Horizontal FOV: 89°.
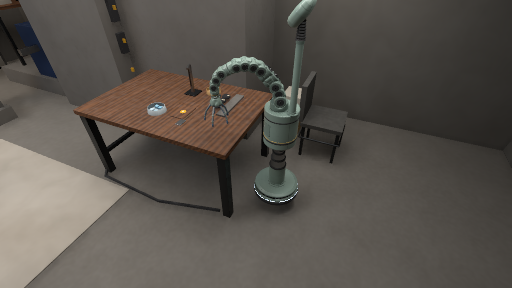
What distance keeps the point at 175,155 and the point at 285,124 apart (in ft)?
5.995

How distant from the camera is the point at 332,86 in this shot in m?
3.865

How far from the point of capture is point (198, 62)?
3167mm

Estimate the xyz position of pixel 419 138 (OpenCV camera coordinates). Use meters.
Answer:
(2.293, -0.077, 3.644)

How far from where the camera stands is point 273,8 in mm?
3265

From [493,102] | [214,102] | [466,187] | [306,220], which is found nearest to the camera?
[214,102]

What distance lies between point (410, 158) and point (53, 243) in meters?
3.981

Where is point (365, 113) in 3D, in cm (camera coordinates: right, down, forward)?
(164.4, -45.8, 390.1)

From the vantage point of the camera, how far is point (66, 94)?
13.767 feet

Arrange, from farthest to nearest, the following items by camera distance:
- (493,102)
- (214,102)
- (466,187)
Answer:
(493,102), (466,187), (214,102)

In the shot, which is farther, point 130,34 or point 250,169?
point 130,34

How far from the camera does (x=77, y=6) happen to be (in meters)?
3.025

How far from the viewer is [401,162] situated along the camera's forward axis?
3.251 m

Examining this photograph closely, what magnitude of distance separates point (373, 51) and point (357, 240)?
2.383 metres

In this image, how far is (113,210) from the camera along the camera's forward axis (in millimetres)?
2651

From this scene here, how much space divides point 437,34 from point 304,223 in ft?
8.713

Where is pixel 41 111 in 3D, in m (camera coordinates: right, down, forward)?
(-3.409, -0.516, 4.129)

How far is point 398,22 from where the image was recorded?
3092mm

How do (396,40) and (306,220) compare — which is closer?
(306,220)

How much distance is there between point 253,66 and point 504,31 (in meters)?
2.910

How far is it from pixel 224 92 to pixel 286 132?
1086 millimetres

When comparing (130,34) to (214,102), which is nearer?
(214,102)

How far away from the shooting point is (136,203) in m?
2.722
